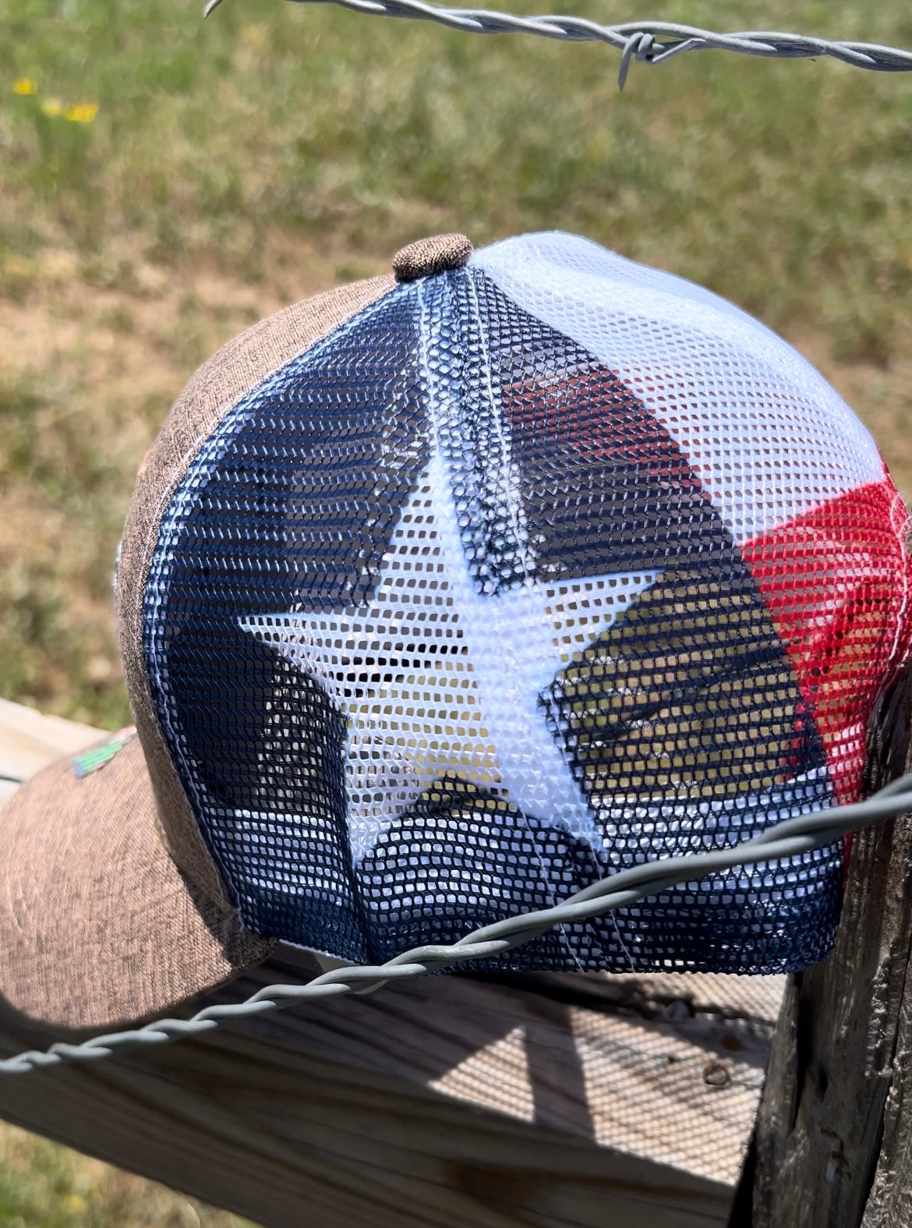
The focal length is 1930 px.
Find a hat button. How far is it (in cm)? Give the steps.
Pixel: (431, 256)
Edges: (393, 269), (470, 243)
Span in pixels = sqrt((470 - 393)^2 + (269 - 243)^2) = 81 px
Real span ≈ 1.7 cm
Depth = focal length * real span / span in pixels = 1930 * 1.7 / 81 = 40.5 cm
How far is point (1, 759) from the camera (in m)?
0.496
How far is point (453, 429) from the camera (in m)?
0.359
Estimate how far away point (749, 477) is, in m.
0.348
